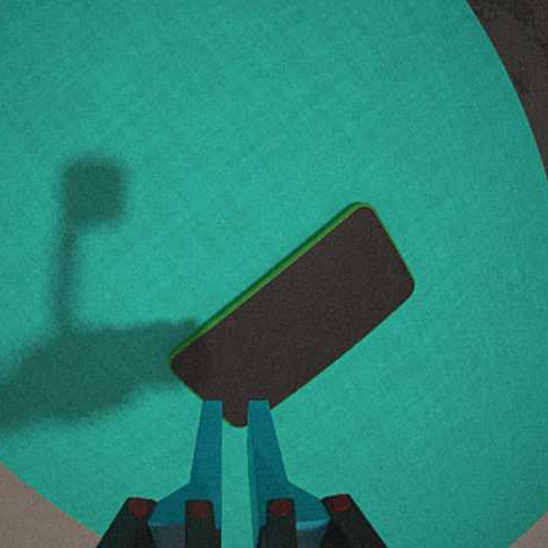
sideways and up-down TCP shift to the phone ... right: 0.039 m; up: 0.002 m
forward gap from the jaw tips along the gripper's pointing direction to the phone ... 0.086 m
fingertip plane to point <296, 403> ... 0.090 m
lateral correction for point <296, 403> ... right: 0.046 m
